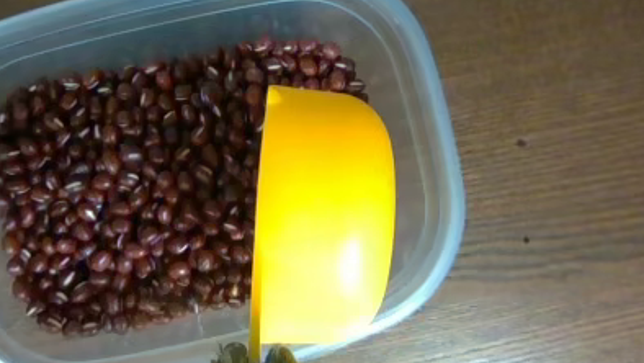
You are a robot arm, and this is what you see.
How much distance separates the camera from the yellow scoop at (321, 218)?
about 3.8 inches

Estimate, in the real 3D scene, the distance from point (151, 89) to the yellow scoop at (321, 218).
about 4.4 inches

Could you estimate how far point (636, 152) is from the camera?
about 10.1 inches

Using depth, how far is point (445, 308) from point (64, 193)?
about 6.5 inches

Is point (412, 138) further away from the camera than point (445, 308)? True or false?
false

Point (98, 229) — depth?
about 7.0 inches

